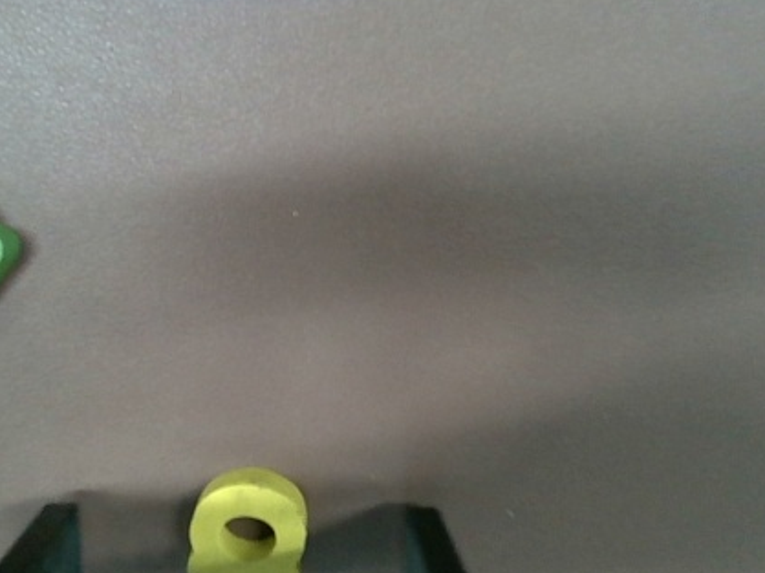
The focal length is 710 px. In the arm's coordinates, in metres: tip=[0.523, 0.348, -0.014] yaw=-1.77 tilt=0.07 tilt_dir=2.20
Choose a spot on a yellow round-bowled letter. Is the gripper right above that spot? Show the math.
Yellow round-bowled letter: pixel (246, 528)
Where the gripper would land: (247, 537)
Error right in the image ~ 0.001 m
Error up in the image ~ 0.007 m
Image right, in the arm's axes = (cos(yaw), sin(yaw)) = (cos(-1.77), sin(-1.77)) = (-0.198, -0.980)
Image up, in the arm's axes = (-sin(yaw), cos(yaw)) = (0.980, -0.198)
Move = error right * image right + error up * image up = 0.001 * (-0.198, -0.980) + 0.007 * (0.980, -0.198) = (0.007, -0.002) m
New position = tip + move = (0.523, 0.348) + (0.007, -0.002) = (0.530, 0.346) m
Distance to move = sqrt(0.007**2 + (-0.002)**2) = 0.007 m
Lined up (within 0.02 m)? 0.007 < 0.02, so yes
